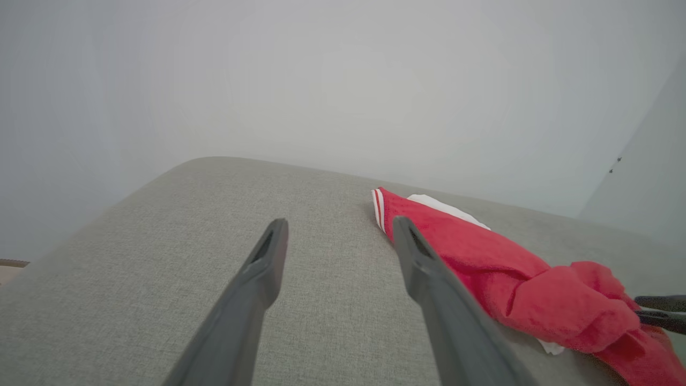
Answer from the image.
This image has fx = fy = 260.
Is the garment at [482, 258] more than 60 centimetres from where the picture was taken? No
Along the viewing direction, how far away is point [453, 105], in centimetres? 61.7 centimetres
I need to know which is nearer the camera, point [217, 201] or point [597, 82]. Point [217, 201]
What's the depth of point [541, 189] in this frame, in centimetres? 71.3 centimetres
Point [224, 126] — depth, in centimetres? 66.0 centimetres
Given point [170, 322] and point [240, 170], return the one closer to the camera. Point [170, 322]
